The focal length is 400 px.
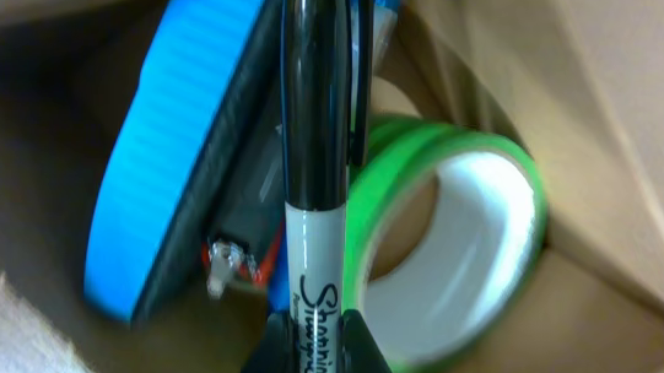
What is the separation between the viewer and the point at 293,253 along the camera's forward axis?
7.8cm

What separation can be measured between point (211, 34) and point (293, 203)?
0.175 ft

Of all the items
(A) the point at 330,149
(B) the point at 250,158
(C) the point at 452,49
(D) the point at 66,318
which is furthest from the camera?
(C) the point at 452,49

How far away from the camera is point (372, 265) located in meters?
0.195

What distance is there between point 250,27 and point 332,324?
0.074m

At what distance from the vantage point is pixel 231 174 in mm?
116

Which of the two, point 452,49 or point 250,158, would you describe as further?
point 452,49

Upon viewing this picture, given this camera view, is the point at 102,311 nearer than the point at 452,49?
Yes

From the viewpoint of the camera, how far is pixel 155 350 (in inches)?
4.35

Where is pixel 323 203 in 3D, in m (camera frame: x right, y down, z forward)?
(-0.002, 0.003, 0.074)

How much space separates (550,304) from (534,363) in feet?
0.081

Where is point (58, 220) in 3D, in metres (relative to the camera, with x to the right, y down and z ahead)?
(-0.077, 0.010, 0.109)

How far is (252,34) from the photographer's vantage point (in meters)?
0.101

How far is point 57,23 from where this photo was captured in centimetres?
12.0

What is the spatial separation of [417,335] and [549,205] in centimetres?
7.0

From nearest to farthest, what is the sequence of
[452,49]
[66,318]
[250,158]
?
[66,318], [250,158], [452,49]

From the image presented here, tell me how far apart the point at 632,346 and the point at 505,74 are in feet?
0.303

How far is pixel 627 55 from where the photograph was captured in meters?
0.099

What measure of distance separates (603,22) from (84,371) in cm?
14.8

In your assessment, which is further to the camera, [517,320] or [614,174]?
[517,320]

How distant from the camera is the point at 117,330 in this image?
104 mm

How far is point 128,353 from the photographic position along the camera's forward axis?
0.338 ft

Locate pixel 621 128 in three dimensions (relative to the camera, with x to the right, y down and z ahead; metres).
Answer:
(0.070, -0.014, 0.097)
